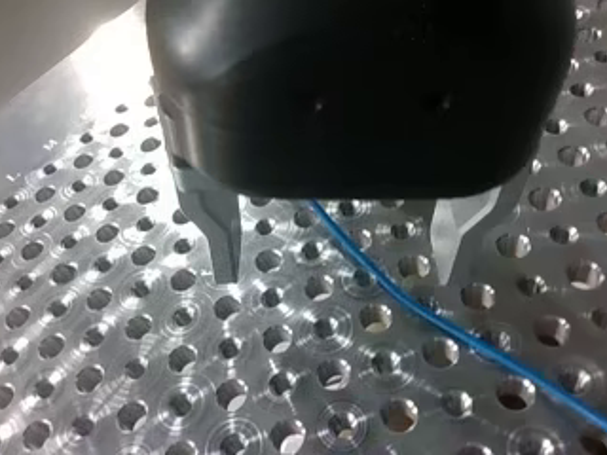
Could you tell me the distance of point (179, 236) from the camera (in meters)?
0.196

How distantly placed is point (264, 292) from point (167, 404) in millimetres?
42

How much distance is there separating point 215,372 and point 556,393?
0.290 ft

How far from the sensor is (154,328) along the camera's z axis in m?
0.174

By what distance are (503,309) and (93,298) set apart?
126 mm

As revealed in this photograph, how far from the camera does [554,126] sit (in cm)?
19.0

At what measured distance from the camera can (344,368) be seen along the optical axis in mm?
153

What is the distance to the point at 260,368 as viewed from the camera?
15.9 centimetres

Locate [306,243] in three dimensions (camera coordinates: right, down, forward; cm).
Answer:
(0.1, 0.5, 18.3)

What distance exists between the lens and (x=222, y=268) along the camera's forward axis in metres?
0.162

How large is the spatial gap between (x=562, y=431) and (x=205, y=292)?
0.344ft

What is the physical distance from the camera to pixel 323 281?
17.3 cm

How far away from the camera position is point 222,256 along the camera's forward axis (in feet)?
0.510

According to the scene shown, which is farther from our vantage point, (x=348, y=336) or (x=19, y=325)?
(x=19, y=325)

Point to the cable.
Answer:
(420, 308)

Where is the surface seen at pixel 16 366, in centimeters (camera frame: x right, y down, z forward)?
(-8.9, 4.3, 17.6)

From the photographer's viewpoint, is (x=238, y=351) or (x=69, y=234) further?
(x=69, y=234)

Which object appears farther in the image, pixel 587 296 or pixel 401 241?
pixel 401 241
